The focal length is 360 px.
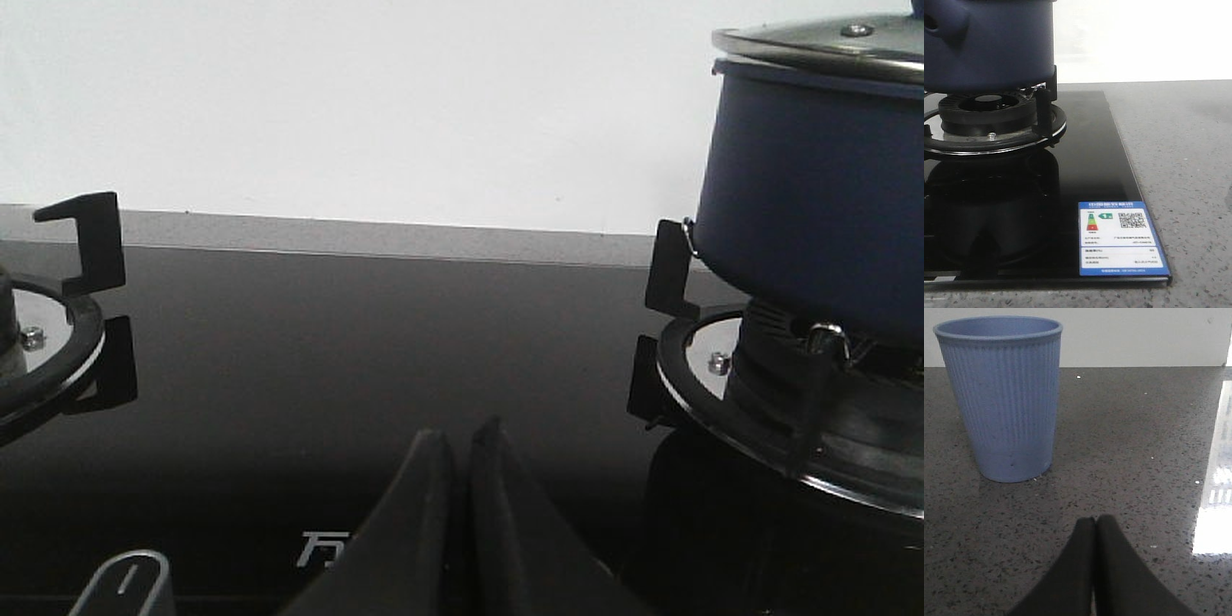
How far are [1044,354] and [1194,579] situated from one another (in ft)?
0.511

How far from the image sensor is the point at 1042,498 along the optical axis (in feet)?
0.835

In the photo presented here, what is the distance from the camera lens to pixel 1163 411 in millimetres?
393

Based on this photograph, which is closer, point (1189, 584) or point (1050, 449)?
point (1189, 584)

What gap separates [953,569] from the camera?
20.1cm

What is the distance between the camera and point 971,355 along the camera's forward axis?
0.210 meters

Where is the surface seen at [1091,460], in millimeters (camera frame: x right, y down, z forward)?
(11, -2, 301)

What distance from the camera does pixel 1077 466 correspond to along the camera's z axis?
0.293m

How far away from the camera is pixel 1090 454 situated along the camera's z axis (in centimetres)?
31.0

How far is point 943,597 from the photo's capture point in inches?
7.31

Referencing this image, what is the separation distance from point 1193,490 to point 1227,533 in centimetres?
4.7

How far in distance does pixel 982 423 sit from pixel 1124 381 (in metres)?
0.283

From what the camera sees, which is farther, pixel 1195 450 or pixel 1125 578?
pixel 1195 450

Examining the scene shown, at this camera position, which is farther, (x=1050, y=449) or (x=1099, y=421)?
(x=1099, y=421)

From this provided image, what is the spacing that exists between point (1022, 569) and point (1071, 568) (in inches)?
4.87

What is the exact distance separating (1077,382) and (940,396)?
16.8 cm

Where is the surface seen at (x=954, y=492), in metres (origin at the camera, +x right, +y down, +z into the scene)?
(-0.087, 0.021, 0.262)

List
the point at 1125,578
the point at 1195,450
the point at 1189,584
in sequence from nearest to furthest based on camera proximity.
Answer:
1. the point at 1125,578
2. the point at 1189,584
3. the point at 1195,450

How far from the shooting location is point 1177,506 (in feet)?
0.801

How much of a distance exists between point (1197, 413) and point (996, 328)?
227 mm

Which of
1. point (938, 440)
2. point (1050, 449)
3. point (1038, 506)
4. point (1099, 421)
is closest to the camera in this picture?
point (1038, 506)

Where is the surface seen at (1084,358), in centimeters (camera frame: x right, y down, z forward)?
(0.9, -15.5, 53.3)

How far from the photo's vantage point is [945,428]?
14.18 inches
